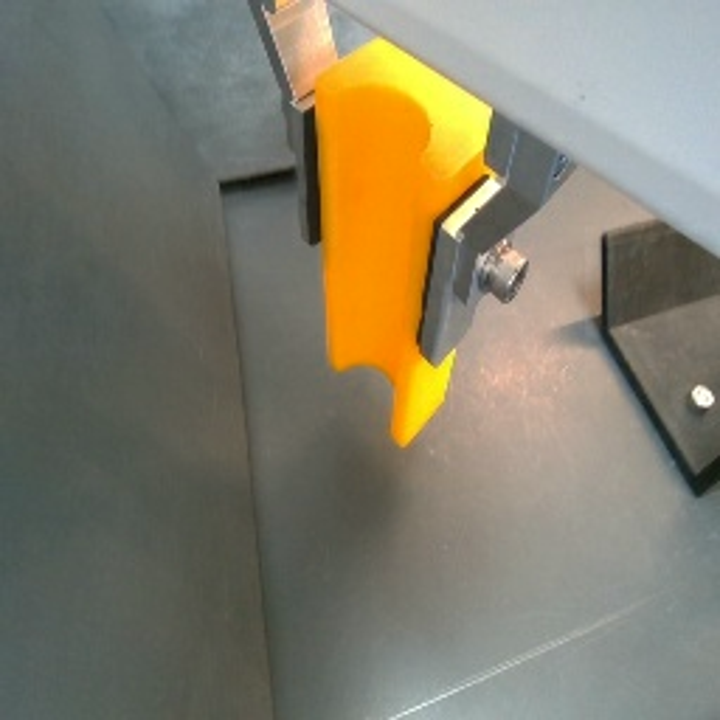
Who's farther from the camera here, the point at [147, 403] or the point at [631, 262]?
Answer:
The point at [631, 262]
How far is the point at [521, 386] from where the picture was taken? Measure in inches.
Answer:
9.4 inches
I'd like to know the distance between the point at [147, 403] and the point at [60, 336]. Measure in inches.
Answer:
1.4 inches
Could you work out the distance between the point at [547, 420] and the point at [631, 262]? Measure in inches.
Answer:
3.4 inches
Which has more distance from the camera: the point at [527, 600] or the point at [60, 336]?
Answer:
The point at [527, 600]
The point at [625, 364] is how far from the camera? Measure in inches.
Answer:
9.5 inches
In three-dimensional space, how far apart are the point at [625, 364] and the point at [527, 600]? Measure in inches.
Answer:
4.7 inches
